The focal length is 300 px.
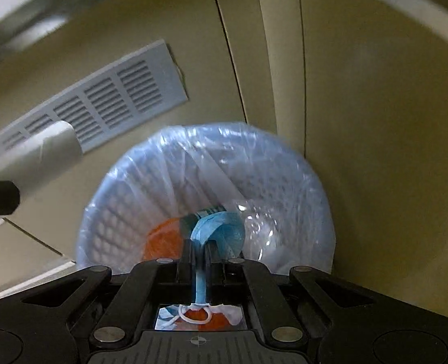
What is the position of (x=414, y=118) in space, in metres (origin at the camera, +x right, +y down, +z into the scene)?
(0.114, -0.036, 0.154)

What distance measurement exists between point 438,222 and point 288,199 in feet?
0.524

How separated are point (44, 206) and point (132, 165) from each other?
0.146 metres

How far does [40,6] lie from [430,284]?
0.382 meters

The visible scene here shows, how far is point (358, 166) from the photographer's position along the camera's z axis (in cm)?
25.2

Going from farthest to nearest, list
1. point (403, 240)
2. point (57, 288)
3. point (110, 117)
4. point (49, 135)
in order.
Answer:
point (110, 117) > point (403, 240) > point (49, 135) > point (57, 288)

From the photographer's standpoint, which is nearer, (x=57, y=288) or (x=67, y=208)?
(x=57, y=288)

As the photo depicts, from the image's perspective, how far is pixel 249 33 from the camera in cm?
29.2

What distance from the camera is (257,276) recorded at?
8.9 centimetres

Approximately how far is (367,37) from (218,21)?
160 millimetres

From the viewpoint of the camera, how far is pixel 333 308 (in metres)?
0.067

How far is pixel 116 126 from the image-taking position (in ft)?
1.031

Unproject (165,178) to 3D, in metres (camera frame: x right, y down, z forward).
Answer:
(-0.067, -0.004, 0.351)

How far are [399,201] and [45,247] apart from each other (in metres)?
0.472

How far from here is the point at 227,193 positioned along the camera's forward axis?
364 mm

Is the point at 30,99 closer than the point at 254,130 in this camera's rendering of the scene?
Yes

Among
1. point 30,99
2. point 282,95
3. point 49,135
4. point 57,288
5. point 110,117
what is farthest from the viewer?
point 282,95

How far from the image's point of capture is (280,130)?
1.364ft

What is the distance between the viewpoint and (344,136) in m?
0.253

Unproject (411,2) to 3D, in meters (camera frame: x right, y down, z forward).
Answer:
(0.093, -0.084, 0.107)

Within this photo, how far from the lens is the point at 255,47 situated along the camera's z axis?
1.015ft

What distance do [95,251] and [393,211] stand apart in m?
0.281

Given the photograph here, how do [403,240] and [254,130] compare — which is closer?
[403,240]
